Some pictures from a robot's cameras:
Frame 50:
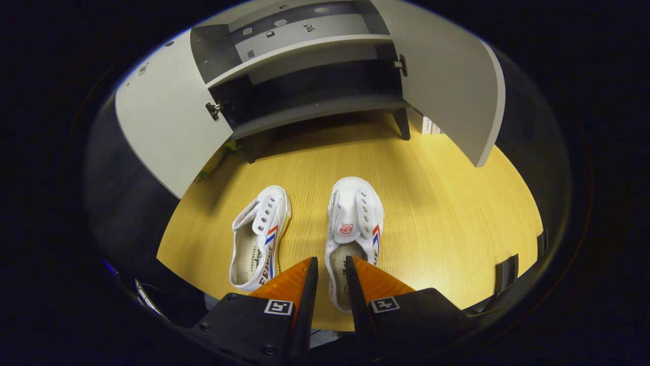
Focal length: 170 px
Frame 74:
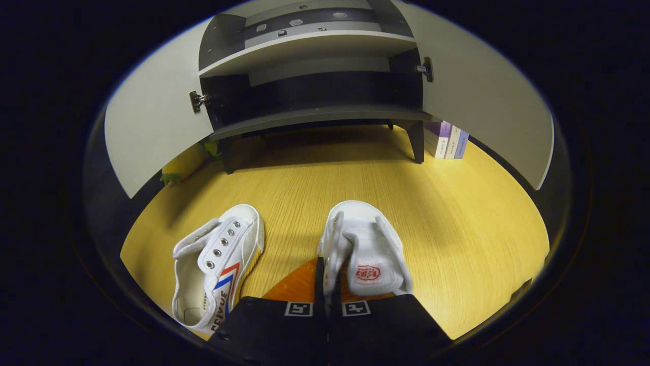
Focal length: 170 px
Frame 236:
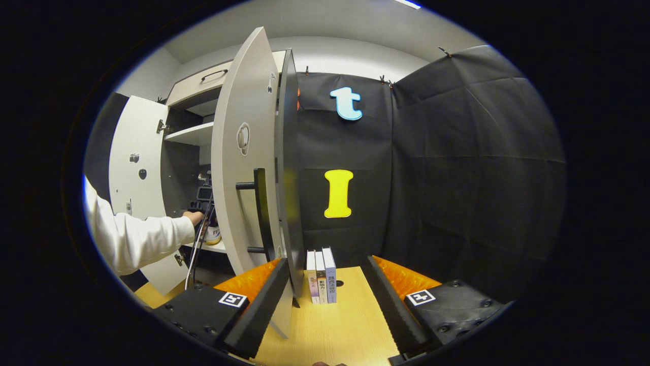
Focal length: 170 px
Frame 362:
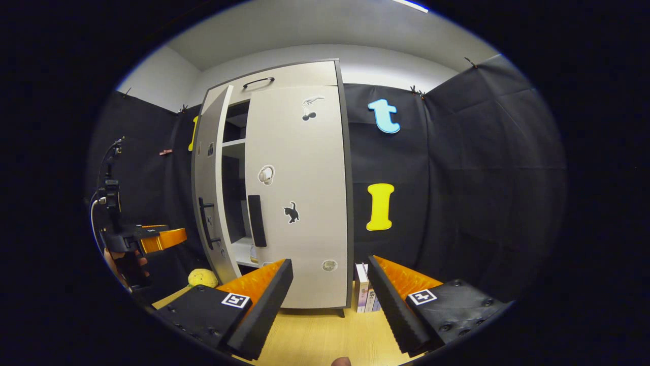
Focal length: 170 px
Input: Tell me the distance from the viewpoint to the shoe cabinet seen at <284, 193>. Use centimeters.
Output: 39.7 cm
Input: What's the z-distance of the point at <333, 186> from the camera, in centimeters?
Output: 40.4 cm
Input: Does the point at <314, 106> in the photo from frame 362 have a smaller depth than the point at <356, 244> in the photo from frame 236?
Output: yes
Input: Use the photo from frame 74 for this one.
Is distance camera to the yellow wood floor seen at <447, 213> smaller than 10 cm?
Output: no
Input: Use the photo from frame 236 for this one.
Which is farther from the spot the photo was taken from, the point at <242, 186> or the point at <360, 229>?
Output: the point at <360, 229>
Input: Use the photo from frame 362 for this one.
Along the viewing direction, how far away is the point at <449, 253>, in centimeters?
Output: 70.5 cm
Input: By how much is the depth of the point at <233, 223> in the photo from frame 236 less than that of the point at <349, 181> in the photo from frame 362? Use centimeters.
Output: 24.3 cm
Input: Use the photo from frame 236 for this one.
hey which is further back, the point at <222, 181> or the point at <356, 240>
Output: the point at <356, 240>
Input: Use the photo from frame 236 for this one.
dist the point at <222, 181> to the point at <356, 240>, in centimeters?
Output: 104.7 cm
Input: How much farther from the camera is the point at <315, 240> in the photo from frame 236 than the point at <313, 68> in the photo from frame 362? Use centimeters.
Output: 60.8 cm
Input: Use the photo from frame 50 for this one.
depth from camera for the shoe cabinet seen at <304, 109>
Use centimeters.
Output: 36.1 cm
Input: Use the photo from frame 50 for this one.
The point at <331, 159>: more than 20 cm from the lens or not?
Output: yes
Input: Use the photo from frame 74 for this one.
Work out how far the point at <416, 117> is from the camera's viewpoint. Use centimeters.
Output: 23.7 cm
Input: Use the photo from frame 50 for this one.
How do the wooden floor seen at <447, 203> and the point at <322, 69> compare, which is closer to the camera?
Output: the wooden floor seen at <447, 203>
